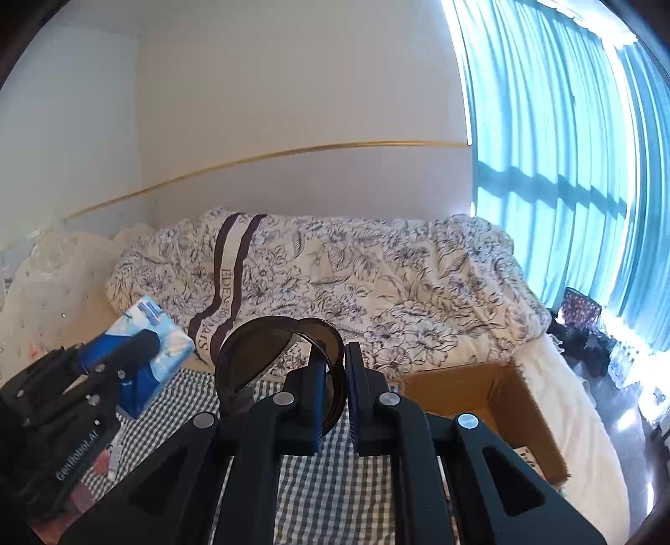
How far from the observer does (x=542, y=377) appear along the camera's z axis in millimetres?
471

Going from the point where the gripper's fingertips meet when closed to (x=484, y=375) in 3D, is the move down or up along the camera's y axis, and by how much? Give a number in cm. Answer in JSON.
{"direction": "down", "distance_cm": 14.2}

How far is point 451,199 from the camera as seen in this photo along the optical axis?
116.5cm

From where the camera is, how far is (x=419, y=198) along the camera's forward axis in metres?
1.191

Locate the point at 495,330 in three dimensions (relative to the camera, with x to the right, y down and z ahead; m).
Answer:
(0.393, 0.119, 0.537)

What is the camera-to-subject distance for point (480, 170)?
44.53 inches

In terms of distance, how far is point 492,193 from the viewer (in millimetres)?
1174

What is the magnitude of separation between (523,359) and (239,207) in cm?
144.4

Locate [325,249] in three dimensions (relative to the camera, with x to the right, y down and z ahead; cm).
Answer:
(-3.3, -10.9, 87.8)

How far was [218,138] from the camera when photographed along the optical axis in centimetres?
119.0

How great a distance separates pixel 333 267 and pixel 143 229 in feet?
4.511

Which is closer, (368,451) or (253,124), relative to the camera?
(368,451)

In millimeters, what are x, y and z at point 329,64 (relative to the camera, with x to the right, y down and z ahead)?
(-25, -1081, 951)

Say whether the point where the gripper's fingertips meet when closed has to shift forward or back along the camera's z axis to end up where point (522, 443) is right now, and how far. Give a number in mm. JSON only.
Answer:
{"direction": "forward", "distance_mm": 164}

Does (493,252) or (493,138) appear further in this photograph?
(493,138)

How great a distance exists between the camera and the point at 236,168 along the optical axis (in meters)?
1.239

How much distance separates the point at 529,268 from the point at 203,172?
206.3cm

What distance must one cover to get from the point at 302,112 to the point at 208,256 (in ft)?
2.752

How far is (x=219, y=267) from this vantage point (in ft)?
2.881

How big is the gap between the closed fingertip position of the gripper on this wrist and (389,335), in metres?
0.524

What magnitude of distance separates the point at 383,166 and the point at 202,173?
1015 millimetres

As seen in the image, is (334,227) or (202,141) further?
(202,141)

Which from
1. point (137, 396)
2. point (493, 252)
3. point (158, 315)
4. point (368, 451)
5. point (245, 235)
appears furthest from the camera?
point (245, 235)

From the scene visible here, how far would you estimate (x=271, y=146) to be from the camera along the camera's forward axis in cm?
118.3

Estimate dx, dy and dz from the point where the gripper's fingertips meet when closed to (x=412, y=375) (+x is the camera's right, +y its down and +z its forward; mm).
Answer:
(135, 126, 287)

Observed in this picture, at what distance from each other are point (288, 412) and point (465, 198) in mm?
1356

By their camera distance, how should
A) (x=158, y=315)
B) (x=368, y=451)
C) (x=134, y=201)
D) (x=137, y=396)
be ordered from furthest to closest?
1. (x=134, y=201)
2. (x=158, y=315)
3. (x=137, y=396)
4. (x=368, y=451)
